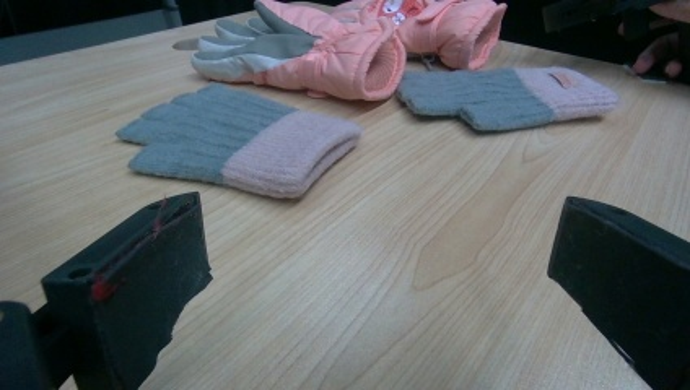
Query: Calculate the distance from the spot at 292,218 to the grey-and-pink knit glove at 236,138. Use cm.
Result: 7.6
Query: Distance of the spot at 490,200 relative to the spot at 381,95? Use cm.
Result: 12.8
Query: Tell me the distance from the viewpoint to the spot at 381,95. Use cm.
Result: 27.9
Query: Report the depth value at the grey-and-pink knit glove at 236,138. Use cm.
Result: 22.7
Query: For this image, determine the depth of the spot at 292,218. Use cm.
Result: 18.6
Query: Say how far the spot at 399,64 is from the spot at 562,151. Use cm.
Result: 14.8
Query: Tell me the distance from the viewpoint to the spot at 562,151. Use cm.
Result: 23.5
Query: Report the depth value at the spot at 490,200. Use cm.
Result: 19.6
